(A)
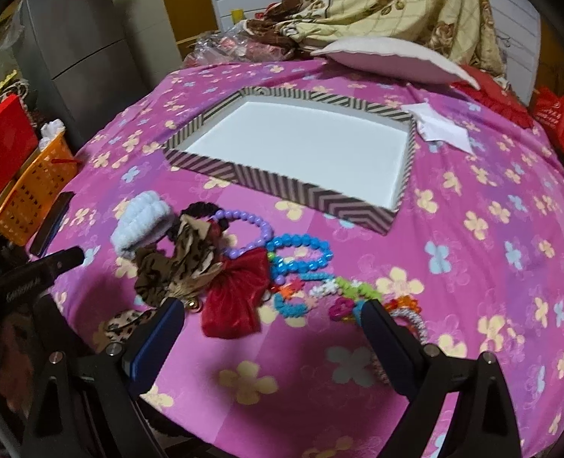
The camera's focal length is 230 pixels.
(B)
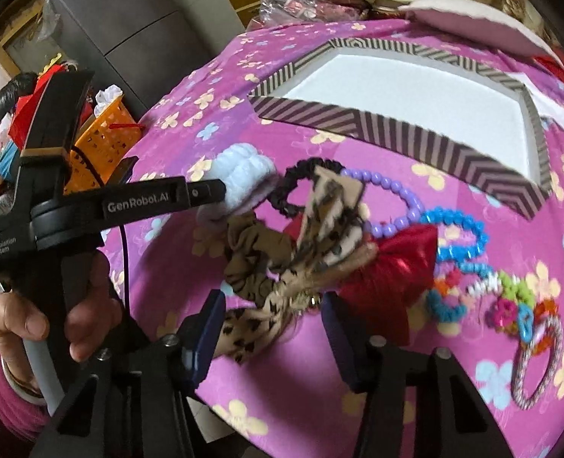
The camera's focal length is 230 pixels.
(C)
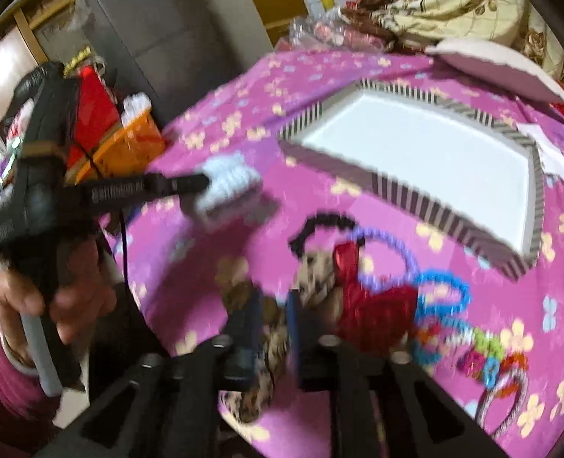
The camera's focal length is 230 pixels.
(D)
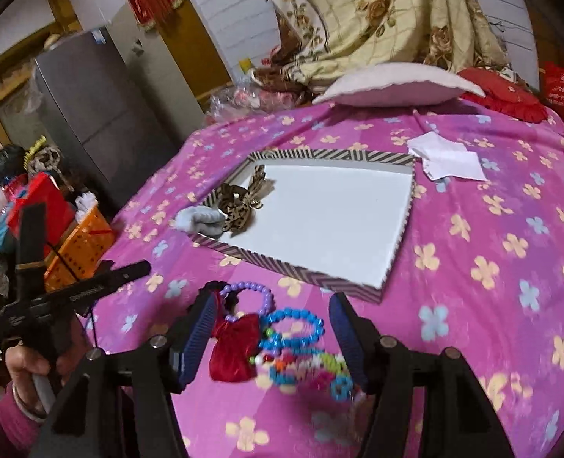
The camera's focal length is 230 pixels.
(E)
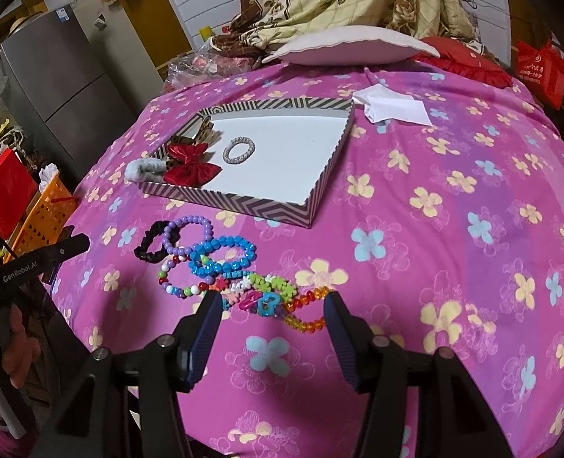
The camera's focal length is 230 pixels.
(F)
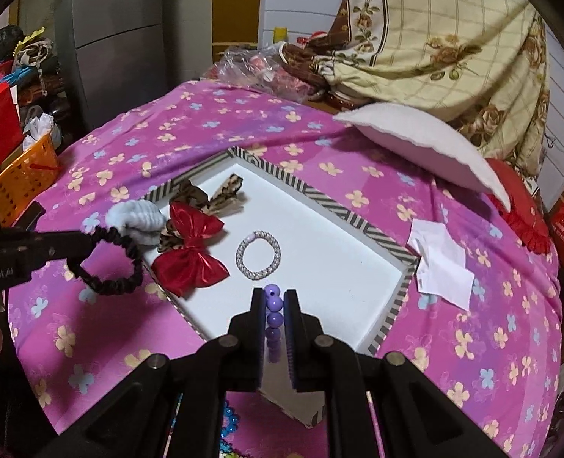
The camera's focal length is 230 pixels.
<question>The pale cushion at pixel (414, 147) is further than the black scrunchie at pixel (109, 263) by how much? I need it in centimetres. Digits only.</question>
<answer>12.9</answer>
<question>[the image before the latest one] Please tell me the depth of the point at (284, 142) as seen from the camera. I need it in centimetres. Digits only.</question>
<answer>33.6</answer>
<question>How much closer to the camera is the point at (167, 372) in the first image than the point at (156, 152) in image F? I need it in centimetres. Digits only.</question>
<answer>26.0</answer>
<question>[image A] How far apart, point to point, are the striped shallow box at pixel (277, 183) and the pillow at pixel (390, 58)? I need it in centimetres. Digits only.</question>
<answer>46.0</answer>
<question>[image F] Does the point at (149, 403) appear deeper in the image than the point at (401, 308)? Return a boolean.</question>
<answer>False</answer>
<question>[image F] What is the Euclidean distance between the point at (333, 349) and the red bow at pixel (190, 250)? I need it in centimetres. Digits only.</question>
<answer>21.2</answer>
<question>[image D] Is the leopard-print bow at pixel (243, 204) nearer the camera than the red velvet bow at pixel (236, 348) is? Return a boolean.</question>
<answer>False</answer>
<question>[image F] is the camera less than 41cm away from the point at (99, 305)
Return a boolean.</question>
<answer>True</answer>
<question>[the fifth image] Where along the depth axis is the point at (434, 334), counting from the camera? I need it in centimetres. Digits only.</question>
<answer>14.3</answer>
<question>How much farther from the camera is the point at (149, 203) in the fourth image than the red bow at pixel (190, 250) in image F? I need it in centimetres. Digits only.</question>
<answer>37.0</answer>
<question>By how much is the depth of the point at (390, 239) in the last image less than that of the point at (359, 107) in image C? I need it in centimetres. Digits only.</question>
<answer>7.8</answer>
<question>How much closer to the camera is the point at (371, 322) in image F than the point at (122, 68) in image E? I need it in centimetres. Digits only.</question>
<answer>87.6</answer>
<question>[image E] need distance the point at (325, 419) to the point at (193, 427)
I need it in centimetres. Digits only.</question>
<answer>11.7</answer>
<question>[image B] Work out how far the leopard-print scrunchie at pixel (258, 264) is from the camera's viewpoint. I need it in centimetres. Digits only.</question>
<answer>14.6</answer>
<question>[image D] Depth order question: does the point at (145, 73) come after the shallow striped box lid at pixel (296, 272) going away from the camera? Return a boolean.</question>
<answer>True</answer>
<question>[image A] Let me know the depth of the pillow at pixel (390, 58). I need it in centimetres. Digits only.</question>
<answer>38.6</answer>
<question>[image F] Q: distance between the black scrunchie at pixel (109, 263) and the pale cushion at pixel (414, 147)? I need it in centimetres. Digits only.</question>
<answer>54.1</answer>
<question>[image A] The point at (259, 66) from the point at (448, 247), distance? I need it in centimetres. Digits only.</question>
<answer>75.5</answer>
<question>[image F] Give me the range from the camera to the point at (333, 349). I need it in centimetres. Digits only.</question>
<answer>6.7</answer>
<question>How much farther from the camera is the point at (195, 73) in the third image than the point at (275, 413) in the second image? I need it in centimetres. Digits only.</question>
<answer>94.4</answer>
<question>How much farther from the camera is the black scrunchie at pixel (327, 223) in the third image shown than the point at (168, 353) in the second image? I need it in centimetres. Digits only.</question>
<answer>16.2</answer>
